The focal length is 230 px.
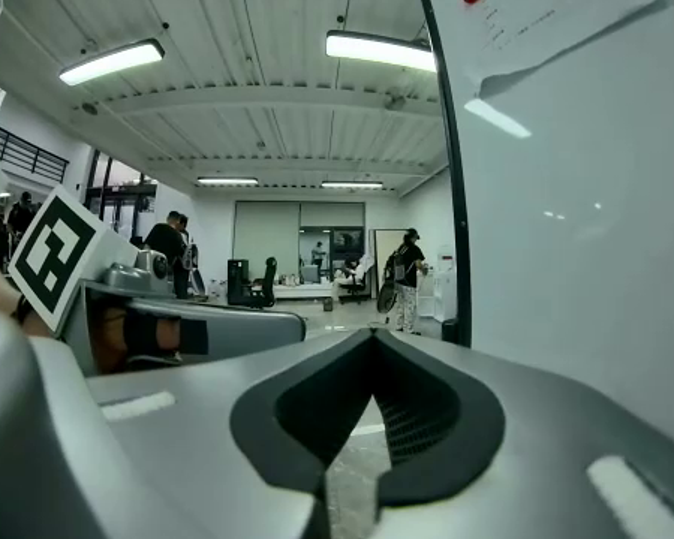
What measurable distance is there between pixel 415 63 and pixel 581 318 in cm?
179.0

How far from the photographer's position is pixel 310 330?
378.4cm

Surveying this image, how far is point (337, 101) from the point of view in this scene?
1872 mm

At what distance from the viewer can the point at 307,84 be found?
1.794 metres

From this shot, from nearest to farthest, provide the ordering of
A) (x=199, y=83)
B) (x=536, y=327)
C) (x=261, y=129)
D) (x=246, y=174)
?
(x=536, y=327) < (x=199, y=83) < (x=261, y=129) < (x=246, y=174)

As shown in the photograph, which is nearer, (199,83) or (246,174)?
(199,83)

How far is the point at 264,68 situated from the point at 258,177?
2646 mm

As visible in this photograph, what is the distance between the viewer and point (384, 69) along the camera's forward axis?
152.0 centimetres

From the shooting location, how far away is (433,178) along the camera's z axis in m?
3.915

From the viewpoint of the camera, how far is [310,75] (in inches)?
65.62

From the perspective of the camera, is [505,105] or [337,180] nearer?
[505,105]

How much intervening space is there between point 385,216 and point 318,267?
5.881ft

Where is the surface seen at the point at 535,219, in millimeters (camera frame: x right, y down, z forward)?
(154, -33, 132)

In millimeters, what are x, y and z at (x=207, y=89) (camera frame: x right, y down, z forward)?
(-1431, -1732, 1763)

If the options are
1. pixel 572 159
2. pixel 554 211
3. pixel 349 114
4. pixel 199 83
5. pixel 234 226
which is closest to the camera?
pixel 572 159

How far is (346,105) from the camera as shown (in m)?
1.886

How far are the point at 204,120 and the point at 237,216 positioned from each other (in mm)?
2356

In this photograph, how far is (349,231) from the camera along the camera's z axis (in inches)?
185.90

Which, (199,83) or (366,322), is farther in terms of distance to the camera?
(366,322)

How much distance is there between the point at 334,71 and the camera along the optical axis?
1.591 meters

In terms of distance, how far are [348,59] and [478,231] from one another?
7.035 ft

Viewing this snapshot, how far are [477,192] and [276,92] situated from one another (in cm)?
244.4

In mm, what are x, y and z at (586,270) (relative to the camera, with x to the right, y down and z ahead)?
(163, 10, 98)
